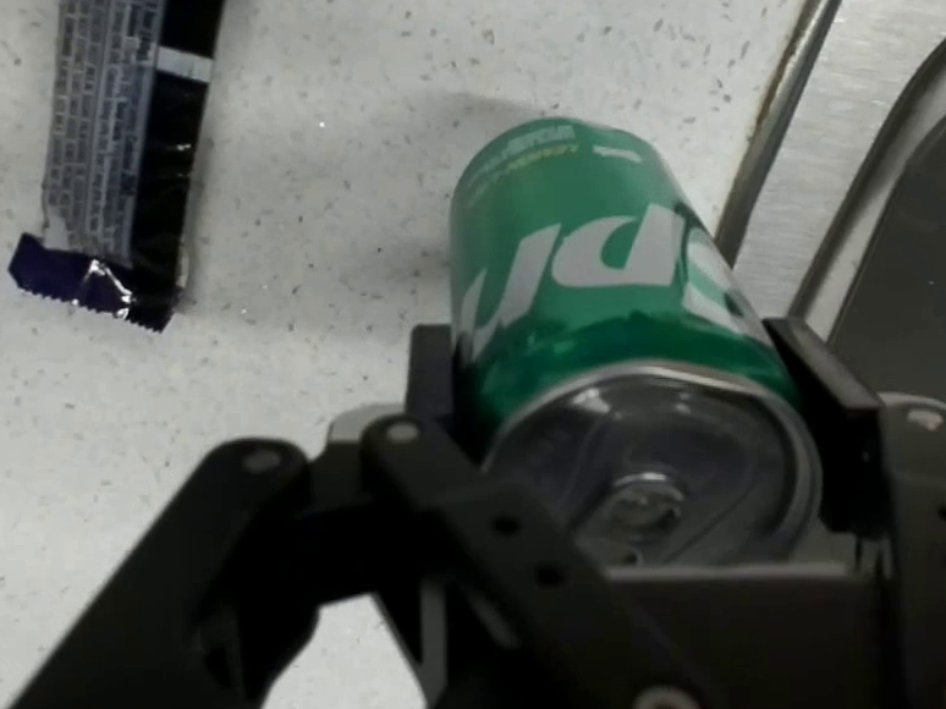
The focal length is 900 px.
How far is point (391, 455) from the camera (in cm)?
11.8
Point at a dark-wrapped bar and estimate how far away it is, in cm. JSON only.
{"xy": [132, 53], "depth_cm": 21.4}
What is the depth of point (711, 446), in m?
0.127
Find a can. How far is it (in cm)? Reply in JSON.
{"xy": [594, 249], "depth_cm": 14.5}
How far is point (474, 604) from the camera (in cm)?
8.9
